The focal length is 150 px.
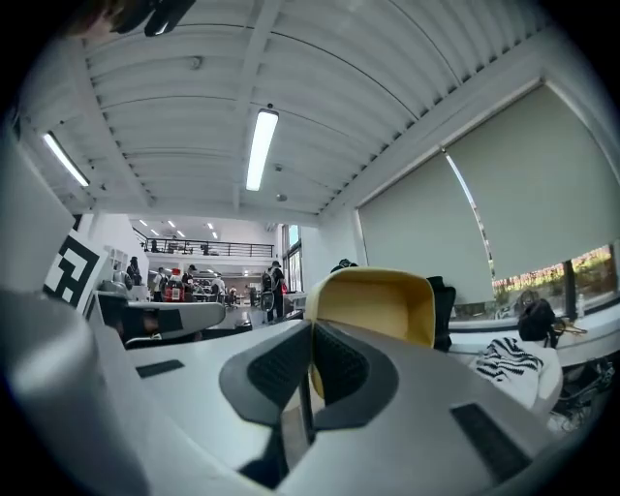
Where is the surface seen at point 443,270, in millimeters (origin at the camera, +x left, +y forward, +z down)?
(-1494, 1319, 280)

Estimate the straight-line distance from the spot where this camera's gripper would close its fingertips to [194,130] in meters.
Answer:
2.245

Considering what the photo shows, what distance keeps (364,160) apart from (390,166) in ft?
1.391

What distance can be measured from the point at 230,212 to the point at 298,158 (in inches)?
68.79

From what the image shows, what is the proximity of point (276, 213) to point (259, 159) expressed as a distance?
1.715 metres

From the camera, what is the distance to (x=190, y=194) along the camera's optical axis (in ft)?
7.208

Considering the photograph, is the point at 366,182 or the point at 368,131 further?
the point at 366,182

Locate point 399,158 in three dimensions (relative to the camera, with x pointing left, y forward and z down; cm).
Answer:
(-118.2, 161.8, -118.1)

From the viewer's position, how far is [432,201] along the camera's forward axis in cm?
144.7

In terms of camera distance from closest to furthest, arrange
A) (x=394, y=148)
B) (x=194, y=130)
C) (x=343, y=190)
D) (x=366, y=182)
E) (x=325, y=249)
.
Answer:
(x=194, y=130), (x=394, y=148), (x=366, y=182), (x=343, y=190), (x=325, y=249)

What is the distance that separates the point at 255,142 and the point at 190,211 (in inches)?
84.86

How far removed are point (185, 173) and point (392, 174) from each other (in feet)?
10.261

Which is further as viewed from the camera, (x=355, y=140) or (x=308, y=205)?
(x=308, y=205)

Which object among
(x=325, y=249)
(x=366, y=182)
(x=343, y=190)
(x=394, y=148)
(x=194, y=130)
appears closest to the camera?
(x=194, y=130)

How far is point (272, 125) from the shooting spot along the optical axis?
3.569 feet

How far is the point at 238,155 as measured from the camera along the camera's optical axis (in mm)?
1666

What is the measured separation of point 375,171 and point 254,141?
174.1cm

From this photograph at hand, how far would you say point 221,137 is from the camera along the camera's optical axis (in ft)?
4.485

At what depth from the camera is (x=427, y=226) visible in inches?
59.64

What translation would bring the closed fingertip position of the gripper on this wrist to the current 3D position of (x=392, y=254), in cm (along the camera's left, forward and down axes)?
(-119.1, 186.4, 6.6)

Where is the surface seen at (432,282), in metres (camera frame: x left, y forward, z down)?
(-1.307, 1.293, 0.392)

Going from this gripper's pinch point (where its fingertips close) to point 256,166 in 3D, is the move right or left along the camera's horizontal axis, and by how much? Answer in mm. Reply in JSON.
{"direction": "left", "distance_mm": 646}

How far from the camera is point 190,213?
2348 mm

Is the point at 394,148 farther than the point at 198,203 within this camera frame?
No

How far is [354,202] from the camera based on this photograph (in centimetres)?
251.1

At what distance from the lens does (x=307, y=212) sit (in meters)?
3.481
